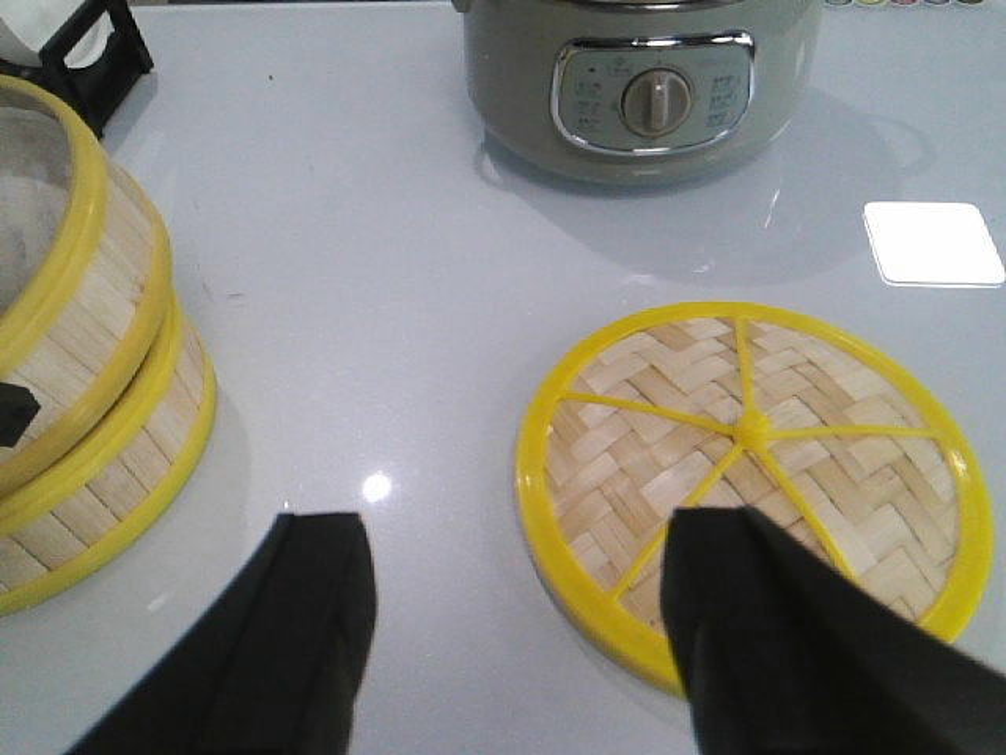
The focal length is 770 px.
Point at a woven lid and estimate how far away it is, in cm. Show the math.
Position in the image: (689, 405)
Opposite edges: (526, 526), (966, 442)
Span in pixels = sqrt((966 - 526)**2 + (526 - 442)**2) = 448 px
Physical span ~ 21.8 cm
Distance = focal length * physical span / span in pixels = 770 * 21.8 / 448 = 37.5 cm
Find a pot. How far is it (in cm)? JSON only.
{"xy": [602, 90], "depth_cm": 46.2}
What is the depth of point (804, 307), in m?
0.468
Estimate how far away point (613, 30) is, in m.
0.442
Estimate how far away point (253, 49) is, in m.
0.705
